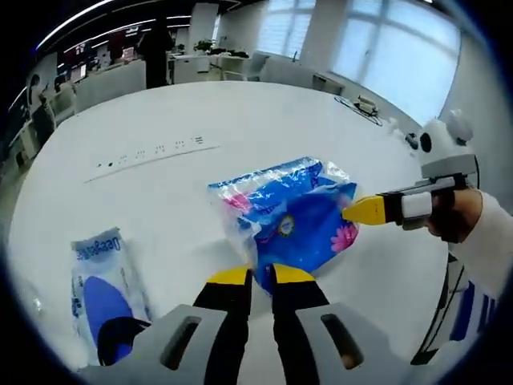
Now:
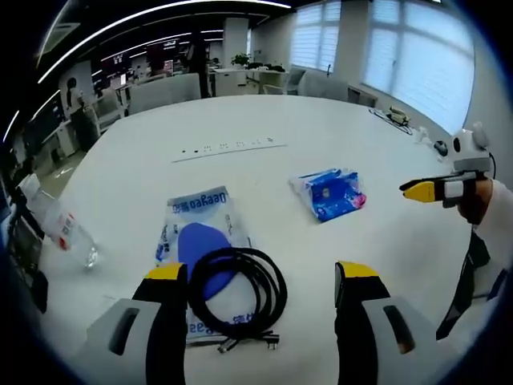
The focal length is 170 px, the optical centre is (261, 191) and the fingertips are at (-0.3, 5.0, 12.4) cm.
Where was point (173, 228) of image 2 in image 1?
[78, 281]
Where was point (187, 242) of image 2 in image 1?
[91, 300]
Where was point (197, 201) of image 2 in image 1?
[93, 248]
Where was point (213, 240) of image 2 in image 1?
[113, 300]
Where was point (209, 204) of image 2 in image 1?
[104, 251]
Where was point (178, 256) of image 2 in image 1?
[87, 316]
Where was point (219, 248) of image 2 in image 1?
[114, 317]
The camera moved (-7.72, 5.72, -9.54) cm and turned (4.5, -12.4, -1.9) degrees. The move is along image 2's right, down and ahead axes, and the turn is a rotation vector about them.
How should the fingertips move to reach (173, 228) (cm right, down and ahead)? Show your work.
Same point in image 1: (78, 281)
Lens distortion: too large to triangulate
Depth: about 22.2 cm
Right of the camera: about -12.9 cm
Down from the camera: about 5.6 cm
Offset = (right, down, depth) - fingertips = (-12.9, 5.6, 22.2) - (-0.3, 5.0, 12.4) = (-12.6, 0.6, 9.8) cm
Would the fingertips close on that exact spot? no
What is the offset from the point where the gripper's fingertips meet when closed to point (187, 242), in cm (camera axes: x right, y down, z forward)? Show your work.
Same point in image 1: (91, 300)
Lens distortion: too large to triangulate
Depth: about 20.7 cm
Right of the camera: about -10.0 cm
Down from the camera: about 7.0 cm
Offset = (right, down, depth) - fingertips = (-10.0, 7.0, 20.7) - (-0.3, 5.0, 12.4) = (-9.7, 2.0, 8.3) cm
Would the fingertips close on that exact spot? no
